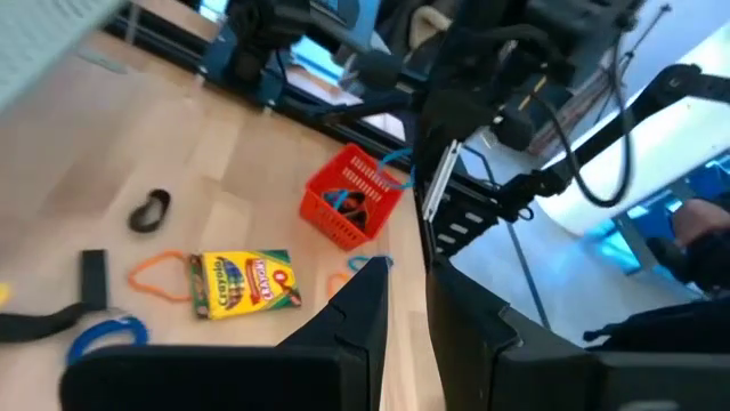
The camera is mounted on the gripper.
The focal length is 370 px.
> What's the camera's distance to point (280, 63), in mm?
608 mm
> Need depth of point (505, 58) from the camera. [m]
0.339 m
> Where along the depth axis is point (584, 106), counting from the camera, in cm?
303.5 cm
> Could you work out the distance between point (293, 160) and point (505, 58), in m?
0.322 m
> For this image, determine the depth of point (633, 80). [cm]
283.1 cm
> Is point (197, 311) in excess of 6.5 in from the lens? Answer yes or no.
yes
